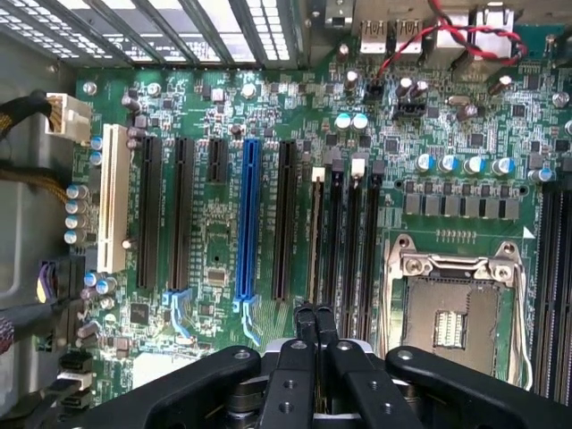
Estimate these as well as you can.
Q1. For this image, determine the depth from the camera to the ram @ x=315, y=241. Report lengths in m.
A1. 0.196 metres

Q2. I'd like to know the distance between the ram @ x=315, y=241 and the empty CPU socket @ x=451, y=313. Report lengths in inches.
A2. 3.4 inches

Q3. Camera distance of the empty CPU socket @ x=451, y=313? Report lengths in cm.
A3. 19.4 centimetres

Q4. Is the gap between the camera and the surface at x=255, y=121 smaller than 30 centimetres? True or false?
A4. true

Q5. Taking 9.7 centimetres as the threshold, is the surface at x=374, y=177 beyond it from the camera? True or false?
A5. true

